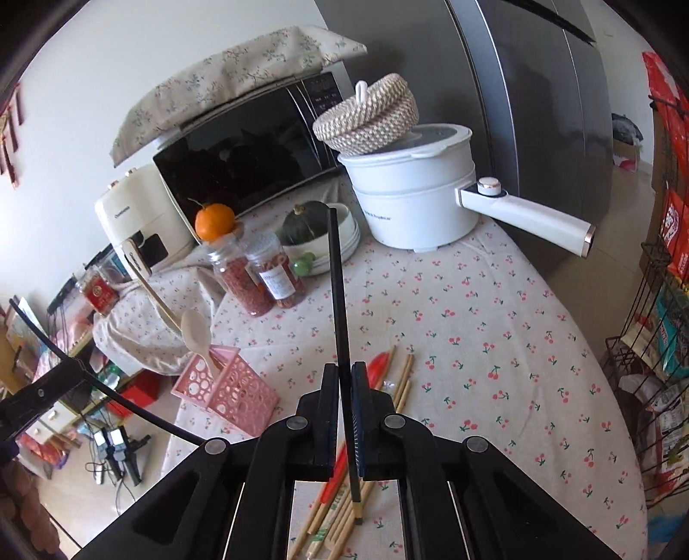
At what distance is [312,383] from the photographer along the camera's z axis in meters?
0.324

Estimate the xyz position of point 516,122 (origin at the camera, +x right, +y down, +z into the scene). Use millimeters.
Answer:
(305, -325, 321)

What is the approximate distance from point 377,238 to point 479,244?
186 mm

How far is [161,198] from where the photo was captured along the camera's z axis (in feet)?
1.723

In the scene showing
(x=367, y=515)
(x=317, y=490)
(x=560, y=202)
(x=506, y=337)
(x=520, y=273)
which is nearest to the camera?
(x=367, y=515)

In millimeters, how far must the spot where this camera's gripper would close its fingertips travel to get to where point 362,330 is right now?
231

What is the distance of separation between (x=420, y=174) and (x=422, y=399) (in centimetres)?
28.9

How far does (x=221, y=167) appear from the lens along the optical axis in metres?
0.480

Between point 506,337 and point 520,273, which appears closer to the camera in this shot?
point 506,337

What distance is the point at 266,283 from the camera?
408mm

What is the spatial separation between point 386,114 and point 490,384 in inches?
14.42

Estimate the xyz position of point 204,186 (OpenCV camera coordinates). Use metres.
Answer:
(-0.313, -0.258, 0.485)

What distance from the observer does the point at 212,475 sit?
52 millimetres

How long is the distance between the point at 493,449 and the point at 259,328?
41.9 centimetres

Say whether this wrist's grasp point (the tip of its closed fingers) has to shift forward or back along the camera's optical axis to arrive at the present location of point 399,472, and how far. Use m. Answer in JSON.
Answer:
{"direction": "back", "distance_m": 0.065}

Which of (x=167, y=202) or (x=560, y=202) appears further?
(x=167, y=202)

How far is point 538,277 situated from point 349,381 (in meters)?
0.347

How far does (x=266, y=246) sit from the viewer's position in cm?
37.6

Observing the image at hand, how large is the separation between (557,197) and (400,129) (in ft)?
1.553

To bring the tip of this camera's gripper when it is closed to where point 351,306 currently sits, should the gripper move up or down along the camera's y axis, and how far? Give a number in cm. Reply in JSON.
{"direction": "up", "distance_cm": 3.2}

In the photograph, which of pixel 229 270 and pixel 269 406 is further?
pixel 229 270

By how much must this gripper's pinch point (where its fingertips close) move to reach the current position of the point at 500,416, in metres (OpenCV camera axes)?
(0.150, 0.075, 0.083)

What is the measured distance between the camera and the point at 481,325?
29.8 cm

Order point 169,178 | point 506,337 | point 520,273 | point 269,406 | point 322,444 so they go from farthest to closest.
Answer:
point 169,178 → point 520,273 → point 269,406 → point 506,337 → point 322,444

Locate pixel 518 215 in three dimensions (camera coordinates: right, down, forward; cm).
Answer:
(21.9, -11.2, 27.3)

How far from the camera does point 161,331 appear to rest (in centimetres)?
60.1

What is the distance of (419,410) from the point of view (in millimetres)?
252
